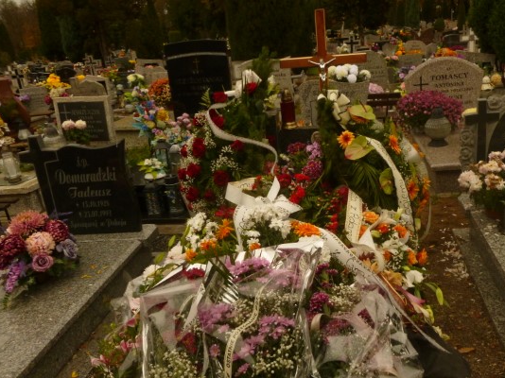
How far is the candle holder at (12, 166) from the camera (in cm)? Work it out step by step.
Opposite edges: (5, 145), (14, 183)
Real size ~ 36.1 cm
Size in pixels = sqrt((14 - 5)**2 + (183 - 145)**2) = 39 px
Focal length ~ 490 px
Depth = focal length * real size / size in pixels = 490 * 36.1 / 39 = 453.6 cm
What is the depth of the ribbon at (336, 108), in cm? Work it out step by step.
Opposite edges: (320, 93), (348, 122)
Real size ~ 25.4 cm
Size in pixels = sqrt((348 - 320)**2 + (122 - 93)**2) = 40 px
Depth = focal length * real size / size in pixels = 490 * 25.4 / 40 = 311.1 cm
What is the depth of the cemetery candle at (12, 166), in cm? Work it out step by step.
Opposite edges: (6, 150), (14, 182)
Real size ~ 31.0 cm
Size in pixels = sqrt((14 - 6)**2 + (182 - 150)**2) = 33 px
Depth = focal length * real size / size in pixels = 490 * 31.0 / 33 = 460.3 cm
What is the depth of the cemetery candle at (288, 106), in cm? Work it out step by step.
Opposite edges: (286, 89), (289, 128)
Real size ~ 25.6 cm
Size in pixels = sqrt((289 - 286)**2 + (128 - 89)**2) = 39 px
Depth = focal length * real size / size in pixels = 490 * 25.6 / 39 = 321.6 cm
